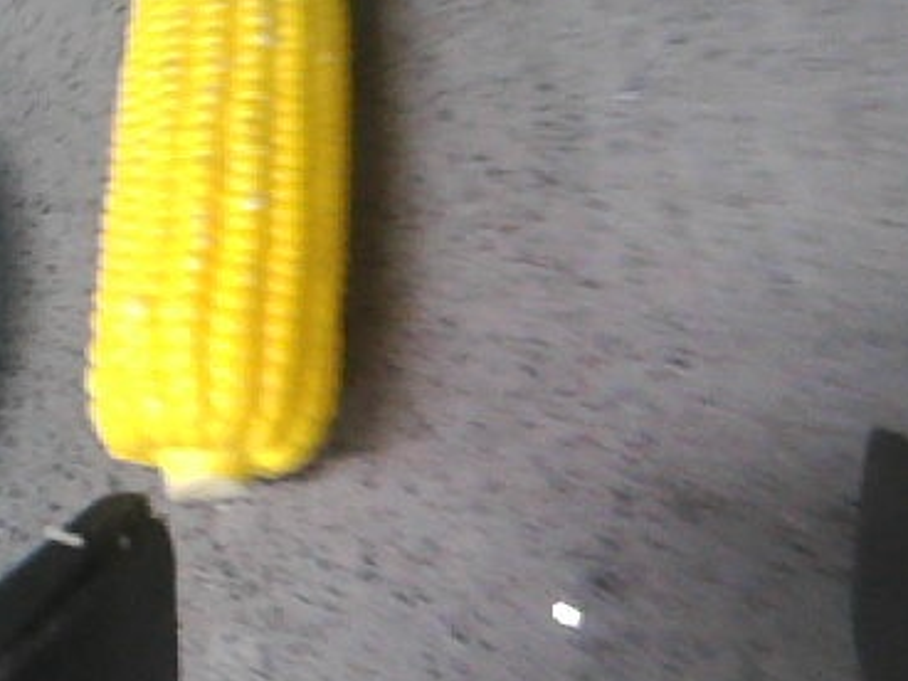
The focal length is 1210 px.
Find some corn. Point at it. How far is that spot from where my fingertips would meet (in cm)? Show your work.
Where the fingertips would meet: pixel (529, 573), depth ≈ 11.7 cm
Corn: pixel (228, 149), depth ≈ 24.0 cm
Forward = object depth - fingertip depth = 24.0 - 11.7 = 12.3 cm
Right of the fingertips ≈ -5.6 cm
Down from the fingertips ≈ -5.0 cm
Total distance = √(forward² + right² + down²) = √(12.3² + (-5.6)² + (-5.0)²) = 14.4 cm
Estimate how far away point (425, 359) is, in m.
0.264
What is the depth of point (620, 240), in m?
0.263
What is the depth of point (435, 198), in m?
0.277
